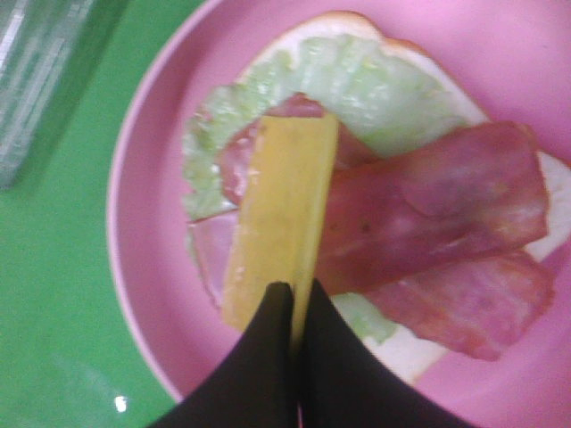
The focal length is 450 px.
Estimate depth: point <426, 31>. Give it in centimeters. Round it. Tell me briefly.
Point <426, 31> sits about 17 centimetres away.
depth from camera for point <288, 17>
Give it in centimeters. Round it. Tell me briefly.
18 centimetres.
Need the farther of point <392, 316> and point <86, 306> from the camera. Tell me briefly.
Probably point <86, 306>.
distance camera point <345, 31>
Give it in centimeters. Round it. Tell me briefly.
About 17 centimetres.
